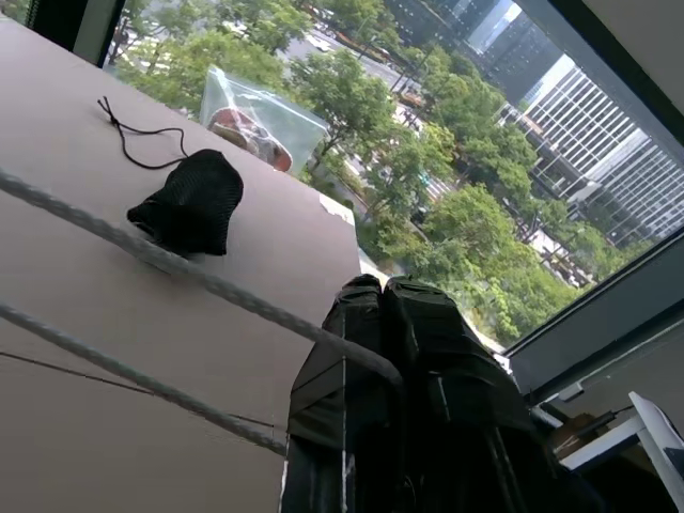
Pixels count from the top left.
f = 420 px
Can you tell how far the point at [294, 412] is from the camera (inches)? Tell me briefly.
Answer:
From the lens, the point at [294, 412] is about 2.5 in away.
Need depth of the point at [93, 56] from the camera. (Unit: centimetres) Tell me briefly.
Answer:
Relative to the camera, the point at [93, 56] sits at a depth of 79.6 cm.
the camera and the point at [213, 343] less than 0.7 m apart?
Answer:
yep
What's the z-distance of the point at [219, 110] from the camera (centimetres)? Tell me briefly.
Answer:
The point at [219, 110] is at a depth of 85.6 cm.
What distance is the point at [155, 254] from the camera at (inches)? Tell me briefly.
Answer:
The camera is separated from the point at [155, 254] by 2.9 in.
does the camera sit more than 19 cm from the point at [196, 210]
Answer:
yep
